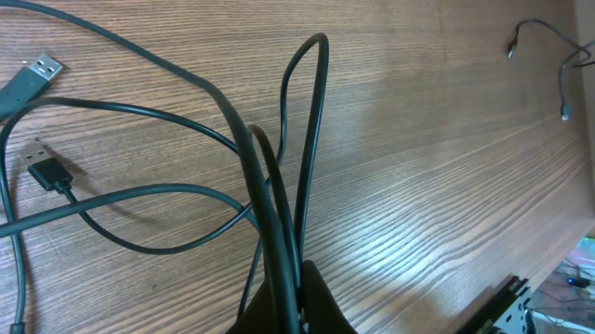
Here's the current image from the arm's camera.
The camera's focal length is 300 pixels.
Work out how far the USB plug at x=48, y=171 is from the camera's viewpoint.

The distance between the lens and the USB plug at x=48, y=171 is 0.179 metres.

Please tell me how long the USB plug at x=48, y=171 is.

Based on the photo, the length of the USB plug at x=48, y=171 is estimated at 0.034 metres.

